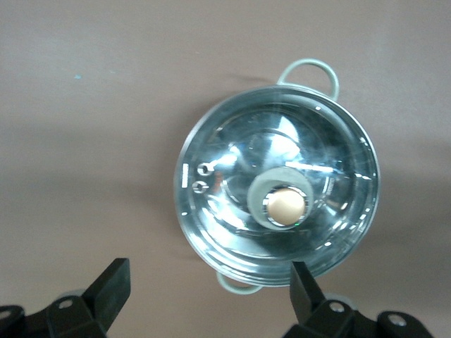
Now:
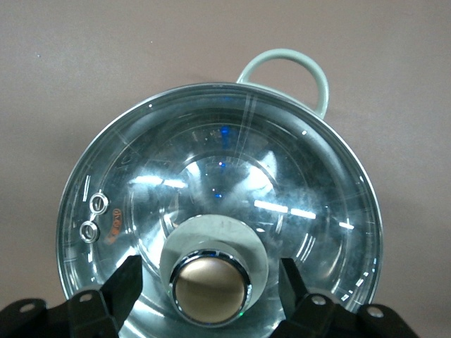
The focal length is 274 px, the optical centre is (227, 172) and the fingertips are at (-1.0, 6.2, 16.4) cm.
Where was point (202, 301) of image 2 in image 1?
[283, 213]
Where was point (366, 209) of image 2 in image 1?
[368, 161]
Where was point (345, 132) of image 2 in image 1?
[347, 105]
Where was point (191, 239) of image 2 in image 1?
[268, 182]
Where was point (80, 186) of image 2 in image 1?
[189, 160]
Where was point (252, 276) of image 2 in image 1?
[307, 198]
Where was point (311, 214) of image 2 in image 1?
[328, 168]
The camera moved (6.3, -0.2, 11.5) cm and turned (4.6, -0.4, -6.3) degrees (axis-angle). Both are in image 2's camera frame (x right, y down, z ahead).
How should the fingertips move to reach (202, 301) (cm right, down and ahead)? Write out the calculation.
In image 1: (283, 213)
Lens distortion: small
Corrected for the turn = (283, 213) rotated by (-4.6, 0.4, 6.3) degrees = (280, 242)
Shift in x = 280 - 202 = 78 px
Pixels from centre = 280 - 227 = 53 px
Depth = (focal length * move right - pixels from centre * move ahead) / shift = (274 * 6.3 - 53 * 11.5) / 78 = (1726.2 - 609.5) / 78 = 1116.7 / 78 = 14.3 cm
Right of the camera = (x - centre x) * depth / focal length = (202 - 227) * 14.3 / 274 = -1.3 cm
Down from the camera = (y - centre y) * depth / focal length = (301 - 172) * 14.3 / 274 = 6.7 cm
Offset = (right, down, depth) - fingertips = (-1.3, 6.7, 14.3) - (-1.0, 6.2, 16.4) = (-0.3, 0.5, -2.1) cm
Would the fingertips close on that exact spot? yes
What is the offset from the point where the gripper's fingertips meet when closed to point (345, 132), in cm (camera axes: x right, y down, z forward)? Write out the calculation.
In image 1: (347, 105)
Lens distortion: small, but the point shifts too little to triangulate reliably
Depth ≈ 32.4 cm
Right of the camera = (x - centre x) * depth / focal length = (345 - 227) * 32.4 / 274 = 14.0 cm
Down from the camera = (y - centre y) * depth / focal length = (132 - 172) * 32.4 / 274 = -4.7 cm
Offset = (right, down, depth) - fingertips = (14.0, -4.7, 32.4) - (-1.0, 6.2, 16.4) = (15.0, -10.9, 16.0) cm
Would the fingertips close on that exact spot? no
